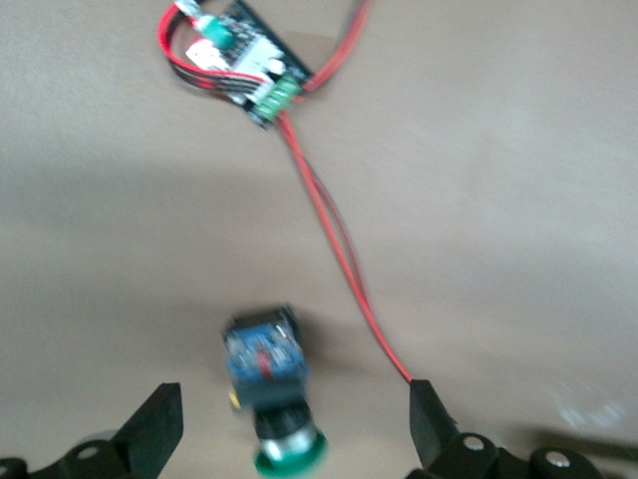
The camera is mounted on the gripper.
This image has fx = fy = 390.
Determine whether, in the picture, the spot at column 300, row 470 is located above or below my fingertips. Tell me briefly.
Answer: The spot at column 300, row 470 appears below the fingertips in the picture.
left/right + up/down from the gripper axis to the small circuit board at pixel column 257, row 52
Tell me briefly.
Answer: You'd move 1.9 cm to the left and 14.7 cm up.
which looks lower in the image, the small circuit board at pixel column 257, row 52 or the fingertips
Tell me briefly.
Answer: The fingertips are lower in the image.
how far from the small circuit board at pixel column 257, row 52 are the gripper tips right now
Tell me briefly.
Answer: That's about 14.9 cm.
